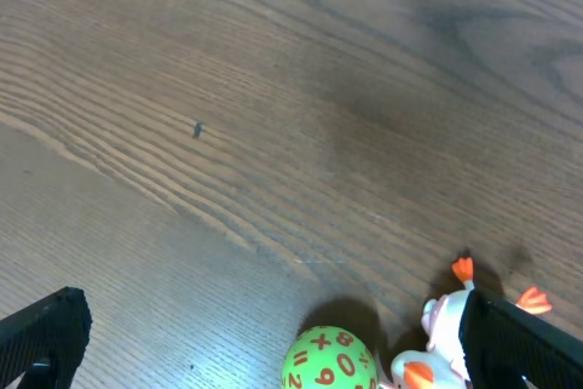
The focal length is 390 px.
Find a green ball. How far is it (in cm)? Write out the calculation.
Position in the image: (328, 362)
Endpoints: (286, 357), (373, 357)
Size in the image = 373 - 286 = 87 px
True size: about 5.9 cm
Depth = focal length * true size / size in the image = 390 * 5.9 / 87 = 26.4 cm
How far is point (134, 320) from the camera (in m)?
0.328
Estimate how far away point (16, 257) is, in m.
0.353
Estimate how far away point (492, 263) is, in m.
0.303
